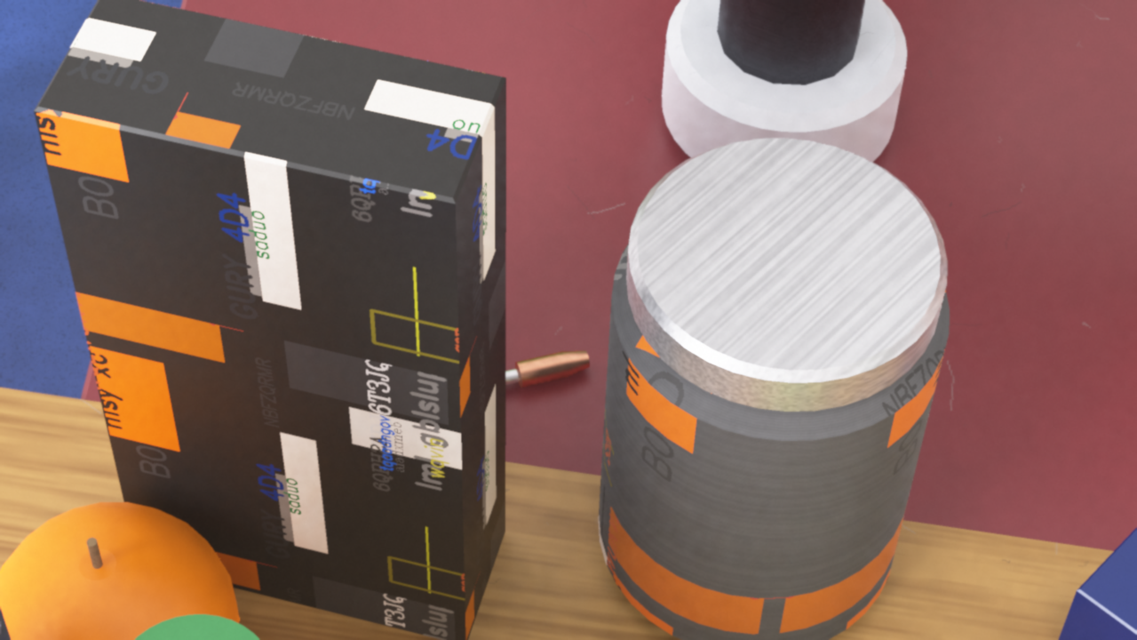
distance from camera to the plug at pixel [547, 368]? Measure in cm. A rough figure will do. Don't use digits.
sixty-six centimetres
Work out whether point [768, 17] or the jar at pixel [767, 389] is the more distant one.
point [768, 17]
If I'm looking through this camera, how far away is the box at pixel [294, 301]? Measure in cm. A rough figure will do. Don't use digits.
fifty-one centimetres
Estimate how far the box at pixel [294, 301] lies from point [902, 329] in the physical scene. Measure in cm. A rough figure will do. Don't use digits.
fourteen centimetres
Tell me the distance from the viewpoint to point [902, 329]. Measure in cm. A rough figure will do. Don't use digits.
fifty-three centimetres
